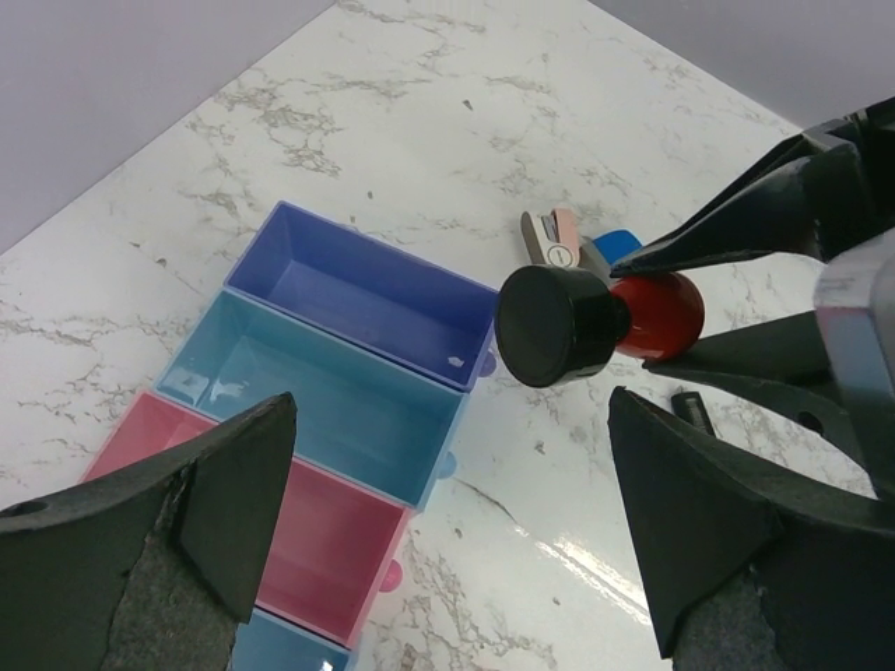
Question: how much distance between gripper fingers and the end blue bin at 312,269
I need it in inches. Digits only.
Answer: 12.1

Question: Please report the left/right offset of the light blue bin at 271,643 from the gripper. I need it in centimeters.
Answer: left 11.0

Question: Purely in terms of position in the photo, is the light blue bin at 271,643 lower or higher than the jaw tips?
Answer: lower

